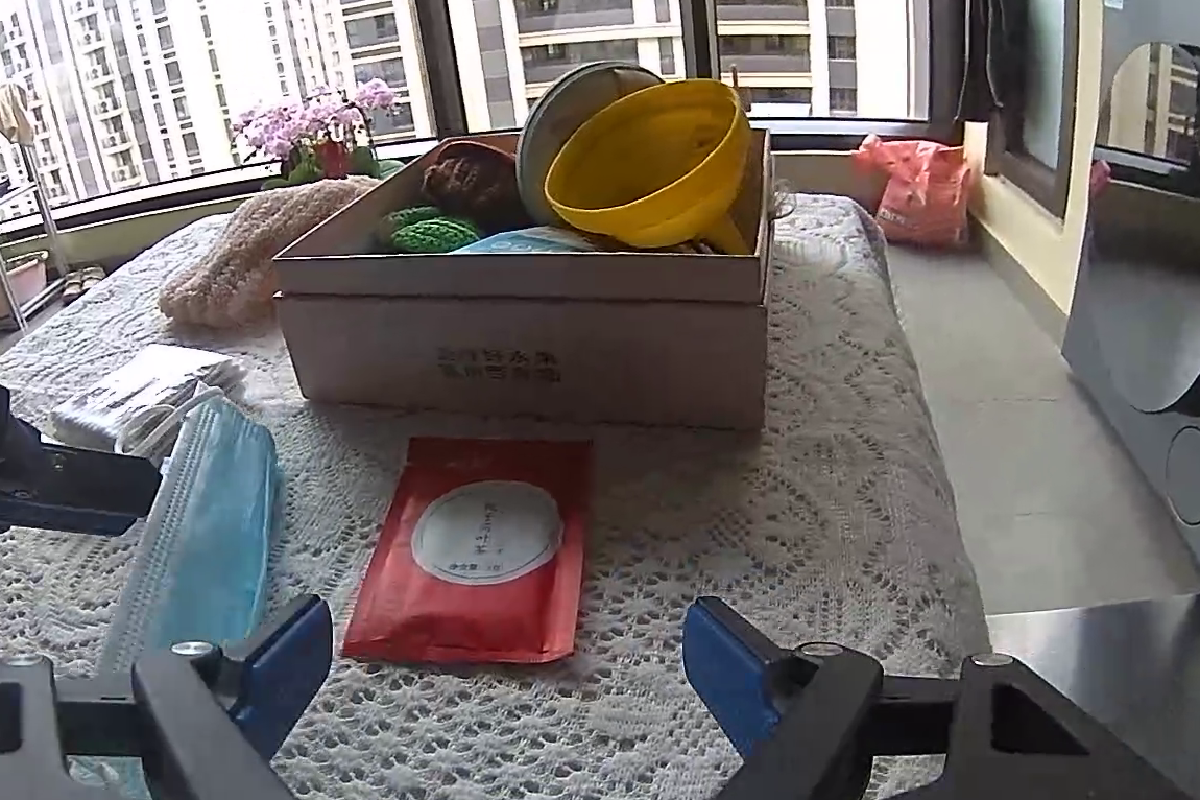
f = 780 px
Does nudging the blue face mask on its right side, as the camera sees it, move it farther or closer, relative to the red tea sachet near (474, 575)?
Answer: farther
In which direction, leftward or rightward from the camera, would a sideways sweep of the blue face mask bring it into contact with the red tea sachet near (474, 575)?
Answer: rightward
For a person standing where the camera is and facing the same way, which hand, right or left, is nearer to the potted purple orchid?
Answer: left
